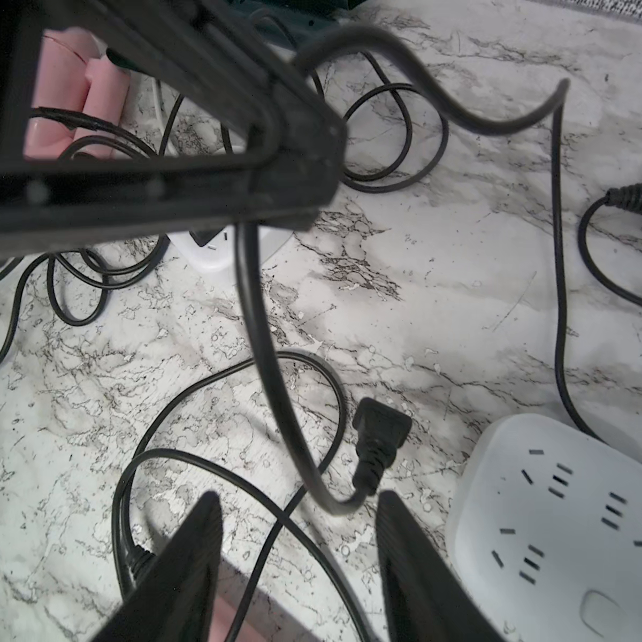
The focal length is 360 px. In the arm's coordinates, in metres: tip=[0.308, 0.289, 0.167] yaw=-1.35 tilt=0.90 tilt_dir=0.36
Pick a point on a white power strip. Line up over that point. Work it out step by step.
White power strip: at (571, 531)
Spot straight below the gripper: (341, 500)
Offset right in the picture ≈ 0.120 m
Offset up in the picture ≈ -0.010 m
Picture right, in the arm's axes = (cos(yaw), sin(yaw)) = (cos(-1.35), sin(-1.35)) = (0.219, -0.976)
Picture up, in the arm's axes = (-sin(yaw), cos(yaw)) = (0.976, 0.219)
Move = offset right × picture right + offset up × picture up = 0.120 × (0.219, -0.976) + (-0.010) × (0.976, 0.219) = (0.017, -0.119) m
New position = tip + move = (0.308, 0.289) + (0.017, -0.119) = (0.325, 0.170) m
Distance to move = √(0.017² + (-0.119)²) = 0.120 m
Lined up before the move (within 0.02 m)? 0.120 ≥ 0.02, so no
